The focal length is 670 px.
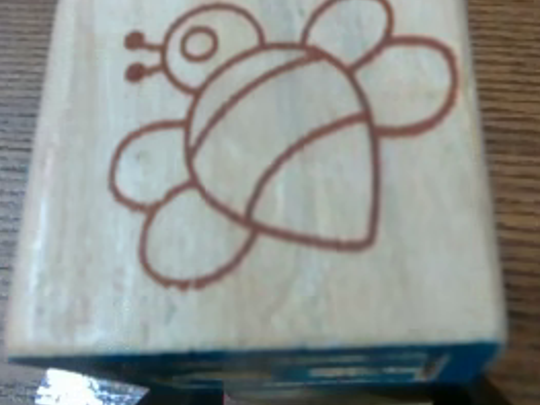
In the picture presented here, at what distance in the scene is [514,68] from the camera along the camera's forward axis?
137 millimetres

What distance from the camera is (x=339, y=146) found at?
46mm

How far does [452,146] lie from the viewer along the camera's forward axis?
0.144 feet

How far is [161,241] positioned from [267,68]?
0.57 inches

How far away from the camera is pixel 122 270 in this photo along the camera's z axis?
47 millimetres

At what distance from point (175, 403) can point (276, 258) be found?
4.0cm

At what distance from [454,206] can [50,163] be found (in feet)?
0.095

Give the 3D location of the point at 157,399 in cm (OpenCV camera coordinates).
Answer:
(-1.2, 2.2, 7.9)

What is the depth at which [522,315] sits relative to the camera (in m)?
0.121

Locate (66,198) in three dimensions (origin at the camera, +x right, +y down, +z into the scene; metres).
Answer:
(-0.014, 0.000, 0.049)

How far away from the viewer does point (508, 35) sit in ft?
0.459

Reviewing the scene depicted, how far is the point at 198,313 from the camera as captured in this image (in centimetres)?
4.5

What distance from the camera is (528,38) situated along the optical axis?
0.139m

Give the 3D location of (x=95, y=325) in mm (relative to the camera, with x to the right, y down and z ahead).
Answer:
(-11, 8, 46)

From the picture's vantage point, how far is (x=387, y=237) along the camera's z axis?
4.3 cm
